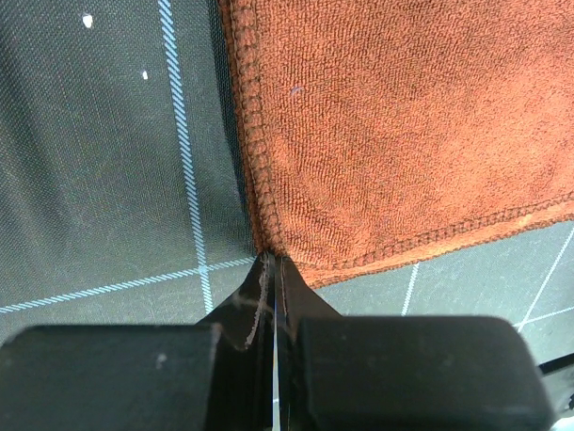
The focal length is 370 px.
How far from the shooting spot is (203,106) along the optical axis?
0.372 feet

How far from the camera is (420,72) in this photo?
12.4cm

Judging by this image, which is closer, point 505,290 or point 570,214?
point 570,214

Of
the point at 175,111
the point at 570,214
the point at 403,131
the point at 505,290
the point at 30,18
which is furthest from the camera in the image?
the point at 505,290

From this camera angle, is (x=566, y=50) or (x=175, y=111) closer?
(x=175, y=111)

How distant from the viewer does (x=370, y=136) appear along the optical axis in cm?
13.2

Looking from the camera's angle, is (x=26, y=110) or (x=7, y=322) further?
(x=7, y=322)

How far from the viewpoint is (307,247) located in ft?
0.486

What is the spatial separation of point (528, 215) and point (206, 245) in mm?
158

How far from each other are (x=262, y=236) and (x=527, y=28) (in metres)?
0.119

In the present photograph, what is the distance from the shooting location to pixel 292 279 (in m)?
0.114

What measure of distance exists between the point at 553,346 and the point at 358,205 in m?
0.270

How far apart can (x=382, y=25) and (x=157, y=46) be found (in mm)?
66

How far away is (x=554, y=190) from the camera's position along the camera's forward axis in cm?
17.7

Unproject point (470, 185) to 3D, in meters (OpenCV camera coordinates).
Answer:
(0.080, -0.013, 0.160)

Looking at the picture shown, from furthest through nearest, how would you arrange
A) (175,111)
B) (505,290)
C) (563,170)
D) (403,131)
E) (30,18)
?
(505,290) > (563,170) > (403,131) > (175,111) > (30,18)

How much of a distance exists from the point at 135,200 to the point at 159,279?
0.036 meters

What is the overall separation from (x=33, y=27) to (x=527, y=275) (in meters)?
0.265

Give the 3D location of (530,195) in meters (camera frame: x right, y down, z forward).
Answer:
(0.115, -0.010, 0.174)

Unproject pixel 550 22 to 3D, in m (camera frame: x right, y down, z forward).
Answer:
(0.092, -0.067, 0.129)

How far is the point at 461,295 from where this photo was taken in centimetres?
21.6

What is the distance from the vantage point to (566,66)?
142 mm

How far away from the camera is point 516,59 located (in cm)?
13.3
